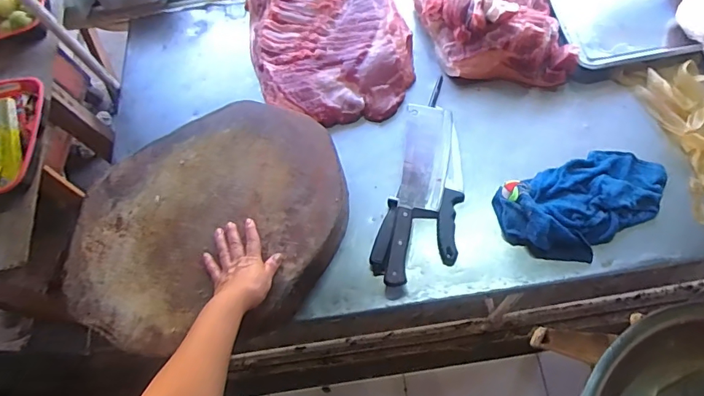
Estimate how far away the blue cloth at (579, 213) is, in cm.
81.1
